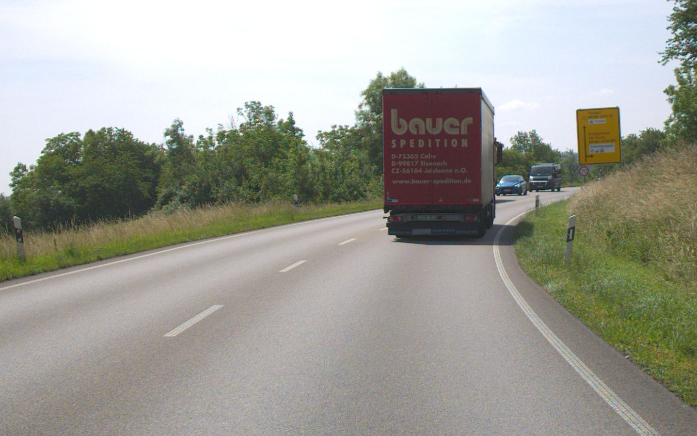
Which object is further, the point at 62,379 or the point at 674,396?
the point at 62,379

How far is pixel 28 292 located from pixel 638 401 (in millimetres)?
13528

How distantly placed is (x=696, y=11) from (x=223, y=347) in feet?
93.5

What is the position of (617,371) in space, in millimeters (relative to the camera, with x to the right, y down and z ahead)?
(2240, 1267, 13783)

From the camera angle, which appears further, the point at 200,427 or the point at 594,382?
the point at 594,382

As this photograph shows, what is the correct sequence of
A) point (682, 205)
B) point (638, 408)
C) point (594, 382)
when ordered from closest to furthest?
1. point (638, 408)
2. point (594, 382)
3. point (682, 205)

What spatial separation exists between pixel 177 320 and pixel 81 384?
587cm

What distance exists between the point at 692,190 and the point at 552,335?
2088cm

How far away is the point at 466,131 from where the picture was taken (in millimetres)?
41864

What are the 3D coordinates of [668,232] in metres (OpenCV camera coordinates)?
(6.09, 0.28, 31.57)

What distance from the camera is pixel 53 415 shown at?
1091 centimetres

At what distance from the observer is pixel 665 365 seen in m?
14.1

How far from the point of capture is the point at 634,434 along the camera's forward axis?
406 inches

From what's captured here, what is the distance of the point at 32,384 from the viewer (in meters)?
12.5

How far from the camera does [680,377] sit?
13347 millimetres

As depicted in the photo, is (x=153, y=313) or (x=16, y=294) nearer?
(x=153, y=313)

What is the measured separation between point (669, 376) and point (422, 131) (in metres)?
29.0

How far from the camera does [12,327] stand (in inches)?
696

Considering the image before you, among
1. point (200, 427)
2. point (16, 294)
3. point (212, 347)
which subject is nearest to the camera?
point (200, 427)

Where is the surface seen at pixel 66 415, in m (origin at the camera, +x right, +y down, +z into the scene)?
(-1.86, 1.29, 10.96)

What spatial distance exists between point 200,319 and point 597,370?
19.6 feet

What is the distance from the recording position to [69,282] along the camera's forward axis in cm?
2597

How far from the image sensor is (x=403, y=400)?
11.8 meters
